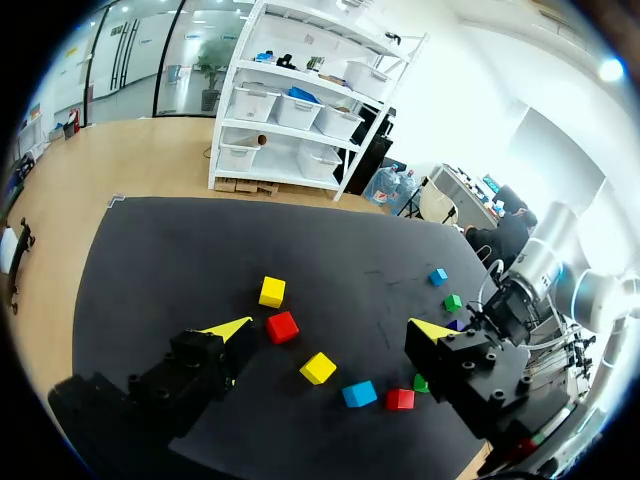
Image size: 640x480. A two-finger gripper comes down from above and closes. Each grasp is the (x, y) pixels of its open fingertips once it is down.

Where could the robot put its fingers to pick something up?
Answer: [[429, 270], [442, 287]]

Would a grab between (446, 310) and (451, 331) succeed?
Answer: No

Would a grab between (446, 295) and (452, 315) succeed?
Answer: Yes

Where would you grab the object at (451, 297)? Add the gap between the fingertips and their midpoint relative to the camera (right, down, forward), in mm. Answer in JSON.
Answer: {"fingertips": [[443, 295], [455, 314]], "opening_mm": 59, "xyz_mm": [293, 148, 439]}

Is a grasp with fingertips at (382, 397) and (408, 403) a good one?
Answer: Yes

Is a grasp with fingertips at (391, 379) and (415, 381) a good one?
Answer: No

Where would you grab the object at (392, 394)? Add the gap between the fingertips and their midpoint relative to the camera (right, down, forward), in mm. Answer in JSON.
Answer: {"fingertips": [[385, 380], [406, 419]], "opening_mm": 79, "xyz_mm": [100, 234, 240]}

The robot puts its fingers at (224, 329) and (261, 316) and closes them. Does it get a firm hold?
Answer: No

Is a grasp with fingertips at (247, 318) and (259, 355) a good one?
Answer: No

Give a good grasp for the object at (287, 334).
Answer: [[274, 313], [286, 348]]

